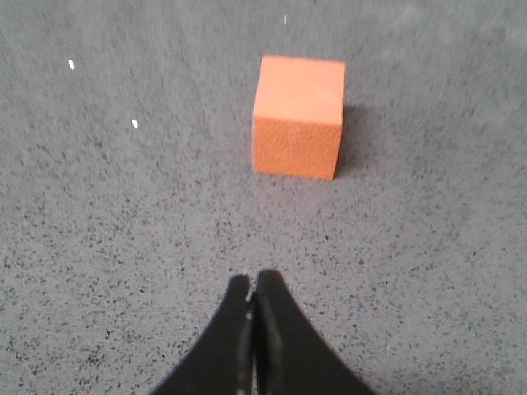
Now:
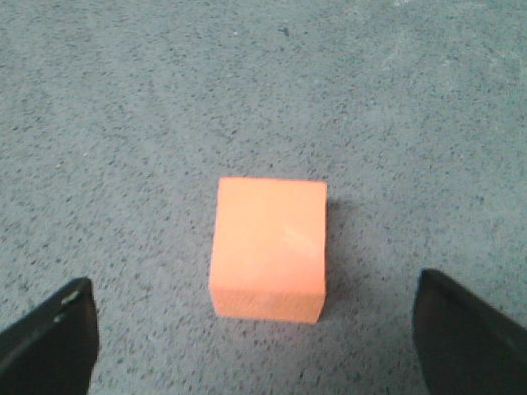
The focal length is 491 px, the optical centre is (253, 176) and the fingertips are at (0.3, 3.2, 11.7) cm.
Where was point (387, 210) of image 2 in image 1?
[394, 114]
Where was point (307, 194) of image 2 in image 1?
[330, 69]
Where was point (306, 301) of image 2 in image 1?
[327, 137]
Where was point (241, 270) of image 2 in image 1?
[277, 108]
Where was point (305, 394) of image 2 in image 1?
[321, 223]
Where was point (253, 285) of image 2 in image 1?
[286, 117]
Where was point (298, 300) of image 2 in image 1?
[320, 135]
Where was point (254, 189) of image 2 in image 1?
[289, 65]
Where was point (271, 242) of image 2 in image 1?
[301, 93]
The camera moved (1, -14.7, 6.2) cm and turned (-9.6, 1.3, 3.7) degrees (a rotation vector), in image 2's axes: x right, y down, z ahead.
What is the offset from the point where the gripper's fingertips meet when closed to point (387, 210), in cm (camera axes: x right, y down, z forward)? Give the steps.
In image 1: (394, 114)
Lens distortion: small
Without the rotation = (394, 114) rotated by (9.6, -1.3, -3.7) degrees = (380, 19)
Disparity in y = 19 - 210 = -191 px
Pixels from centre = 19 - 176 = -157 px
Depth = (focal length * move down - pixels from centre * move ahead) / disparity = (491 * (-14.7) - (-157) * 6.2) / (-191) = (-7217.7 - (-973.4)) / (-191) = -6244.3 / (-191) = 32.7 cm
Right of the camera = (x - centre x) * depth / focal length = (387 - 253) * 32.7 / 491 = 8.9 cm
Down from the camera = (y - centre y) * depth / focal length = (210 - 176) * 32.7 / 491 = 2.3 cm
Offset = (right, down, depth) - fingertips = (8.9, 2.3, 32.7) - (0.3, 3.2, 11.7) = (8.6, -0.9, 21.0) cm
Between the fingers? no
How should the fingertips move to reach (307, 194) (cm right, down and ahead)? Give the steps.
In image 1: (330, 69)
Lens distortion: small
Without the rotation = (330, 69) rotated by (9.6, -1.3, -3.7) degrees = (312, -26)
Disparity in y = -26 - 194 = -220 px
Pixels from centre = -26 - 176 = -202 px
Depth = (focal length * move down - pixels from centre * move ahead) / disparity = (491 * (-14.7) - (-202) * 6.2) / (-220) = (-7217.7 - (-1252.4)) / (-220) = -5965.3 / (-220) = 27.1 cm
Right of the camera = (x - centre x) * depth / focal length = (307 - 253) * 27.1 / 491 = 3.0 cm
Down from the camera = (y - centre y) * depth / focal length = (194 - 176) * 27.1 / 491 = 1.0 cm
Offset = (right, down, depth) - fingertips = (3.0, 1.0, 27.1) - (0.3, 3.2, 11.7) = (2.7, -2.2, 15.4) cm
Between the fingers? no
